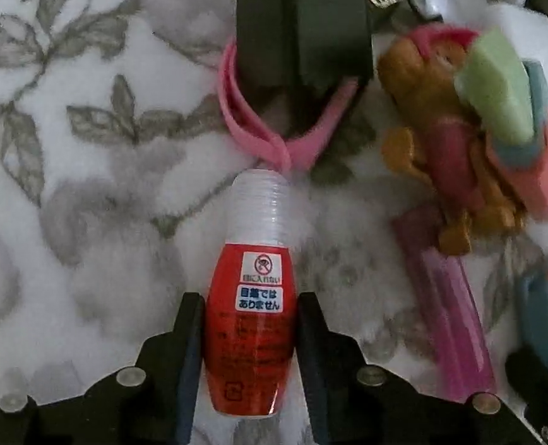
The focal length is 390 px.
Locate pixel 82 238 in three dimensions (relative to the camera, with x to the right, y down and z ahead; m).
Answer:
(-0.063, 0.006, 0.117)

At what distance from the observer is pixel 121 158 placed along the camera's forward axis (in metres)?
0.122

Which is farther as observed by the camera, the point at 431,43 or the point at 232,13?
the point at 232,13

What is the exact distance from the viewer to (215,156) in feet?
0.408

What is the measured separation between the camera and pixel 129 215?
0.392ft

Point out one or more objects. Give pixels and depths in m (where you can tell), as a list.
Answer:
- pink band (247, 125)
- red bottle (250, 327): 0.101 m

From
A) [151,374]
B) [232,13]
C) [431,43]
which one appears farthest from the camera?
[232,13]

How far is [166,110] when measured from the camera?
126 millimetres

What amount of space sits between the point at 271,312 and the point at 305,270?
0.074 feet

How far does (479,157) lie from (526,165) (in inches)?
0.58

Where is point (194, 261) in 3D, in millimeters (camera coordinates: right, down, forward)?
(-25, 12, 119)

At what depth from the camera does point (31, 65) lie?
4.92 inches

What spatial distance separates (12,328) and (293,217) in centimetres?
10.5

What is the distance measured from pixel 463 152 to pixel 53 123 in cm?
13.7

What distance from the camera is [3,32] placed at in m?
0.127

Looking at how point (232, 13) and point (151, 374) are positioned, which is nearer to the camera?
point (151, 374)

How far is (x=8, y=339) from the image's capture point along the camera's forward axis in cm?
10.9

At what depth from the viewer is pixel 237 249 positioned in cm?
11.0
